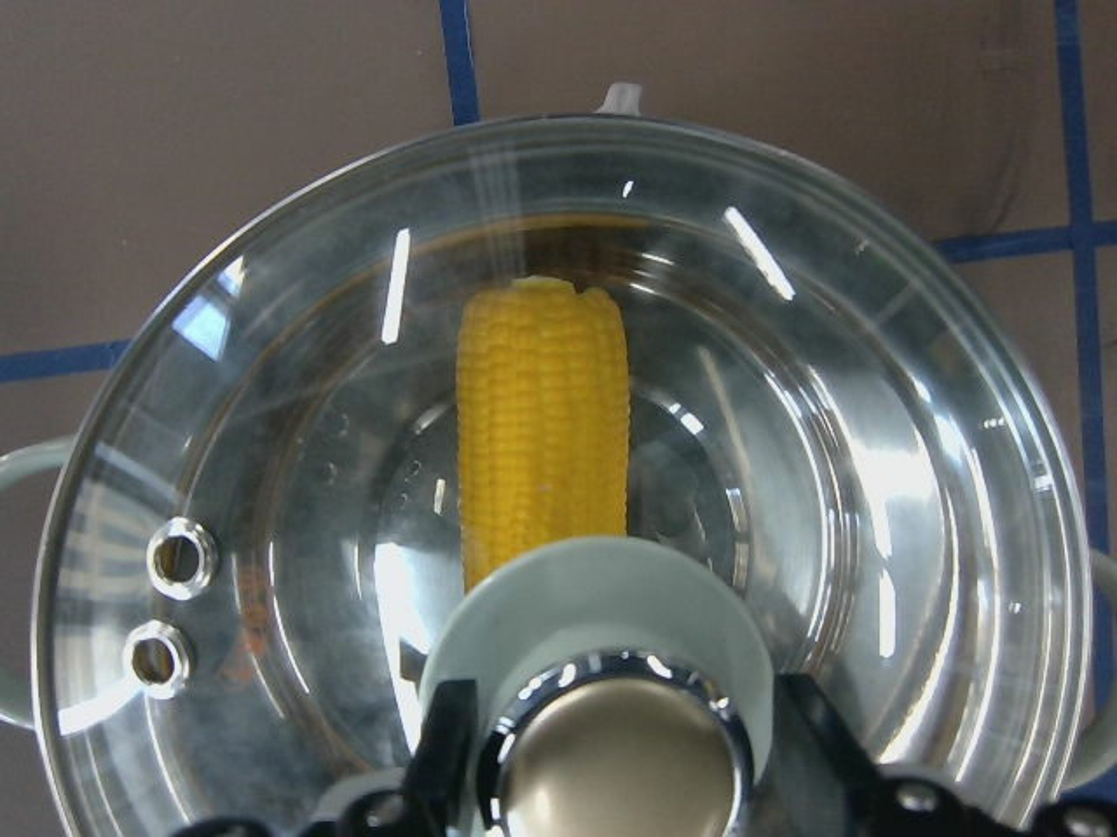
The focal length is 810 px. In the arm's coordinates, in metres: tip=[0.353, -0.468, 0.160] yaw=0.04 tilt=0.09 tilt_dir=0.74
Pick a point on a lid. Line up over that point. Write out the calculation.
Lid: at (847, 445)
Going straight down, the gripper lands at: (623, 716)
Error right in the picture ≈ 0.078 m
Error up in the picture ≈ 0.047 m
Picture right, in the arm's axes = (cos(yaw), sin(yaw)) = (cos(0.04), sin(0.04)) = (0.999, 0.040)
Picture up, in the arm's axes = (-sin(yaw), cos(yaw)) = (-0.040, 0.999)
Move = error right × picture right + error up × picture up = 0.078 × (0.999, 0.040) + 0.047 × (-0.040, 0.999) = (0.076, 0.050) m
Goal = tip + move = (0.353, -0.468) + (0.076, 0.050) = (0.429, -0.418) m
Length of the move = √(0.076² + 0.050²) = 0.091 m
Lined up already (within 0.02 m)? 0.091 ≥ 0.02, so no
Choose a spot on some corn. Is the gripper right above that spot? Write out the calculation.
Corn: at (541, 347)
Going straight down, the gripper lands at: (623, 716)
Error right in the picture ≈ -0.013 m
Error up in the picture ≈ 0.077 m
Picture right, in the arm's axes = (cos(yaw), sin(yaw)) = (cos(0.04), sin(0.04)) = (0.999, 0.040)
Picture up, in the arm's axes = (-sin(yaw), cos(yaw)) = (-0.040, 0.999)
Move = error right × picture right + error up × picture up = -0.013 × (0.999, 0.040) + 0.077 × (-0.040, 0.999) = (-0.016, 0.076) m
Goal = tip + move = (0.353, -0.468) + (-0.016, 0.076) = (0.337, -0.392) m
Length of the move = √((-0.016)² + 0.076²) = 0.078 m
Lined up (within 0.02 m)? 0.078 ≥ 0.02, so no
